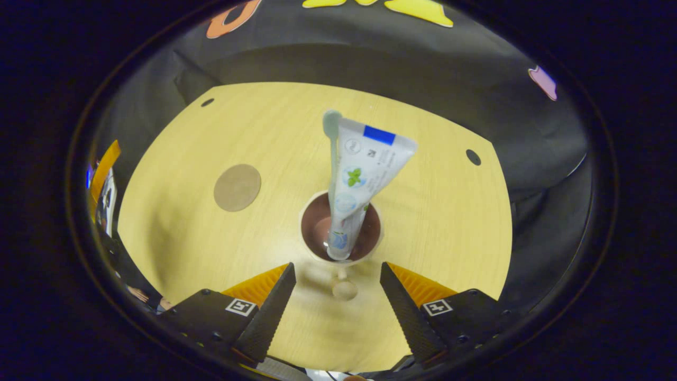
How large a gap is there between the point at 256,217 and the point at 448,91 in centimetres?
58.7

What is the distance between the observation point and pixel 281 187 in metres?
0.29

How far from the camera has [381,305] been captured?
0.21 metres

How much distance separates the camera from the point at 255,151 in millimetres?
315

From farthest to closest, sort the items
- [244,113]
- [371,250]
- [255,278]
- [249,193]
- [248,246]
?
[244,113]
[249,193]
[248,246]
[371,250]
[255,278]

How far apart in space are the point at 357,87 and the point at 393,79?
120mm

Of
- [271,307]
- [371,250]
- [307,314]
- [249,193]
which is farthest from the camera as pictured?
[249,193]

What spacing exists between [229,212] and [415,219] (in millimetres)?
334

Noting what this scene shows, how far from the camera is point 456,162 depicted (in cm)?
35.3

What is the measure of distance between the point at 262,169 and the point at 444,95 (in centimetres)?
52.7

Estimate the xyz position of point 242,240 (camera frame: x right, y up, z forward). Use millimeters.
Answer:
(-160, -86, 240)

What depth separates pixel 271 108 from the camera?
38.0 cm

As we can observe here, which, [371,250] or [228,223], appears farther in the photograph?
[228,223]

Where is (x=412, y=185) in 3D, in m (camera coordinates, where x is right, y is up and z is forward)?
(0.143, 0.021, 0.312)

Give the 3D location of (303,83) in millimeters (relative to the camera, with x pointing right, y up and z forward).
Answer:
(-121, 421, 444)

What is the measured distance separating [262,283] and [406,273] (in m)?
0.11

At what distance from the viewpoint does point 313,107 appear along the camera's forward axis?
0.39 metres

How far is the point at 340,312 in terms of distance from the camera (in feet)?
0.67

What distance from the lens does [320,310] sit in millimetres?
203

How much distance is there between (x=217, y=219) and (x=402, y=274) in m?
0.30

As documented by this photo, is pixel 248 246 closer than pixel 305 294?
No

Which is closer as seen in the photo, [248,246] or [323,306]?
[323,306]

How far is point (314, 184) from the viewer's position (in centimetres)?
29.5
